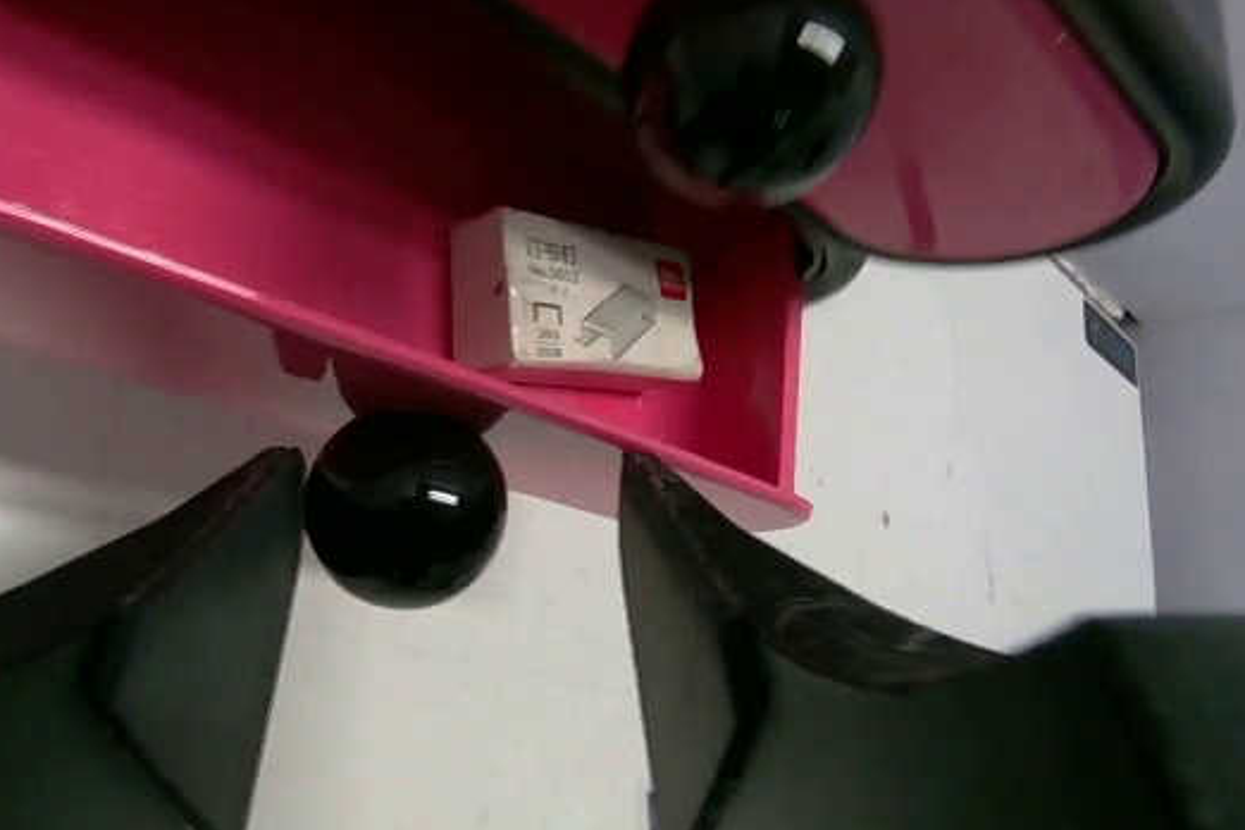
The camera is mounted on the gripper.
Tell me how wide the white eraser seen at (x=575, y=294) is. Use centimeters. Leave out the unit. 3.1
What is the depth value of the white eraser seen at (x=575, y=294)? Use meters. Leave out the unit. 0.180
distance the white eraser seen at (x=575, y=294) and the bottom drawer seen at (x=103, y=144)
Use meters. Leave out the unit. 0.087
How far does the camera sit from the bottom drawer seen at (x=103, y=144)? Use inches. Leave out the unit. 5.6
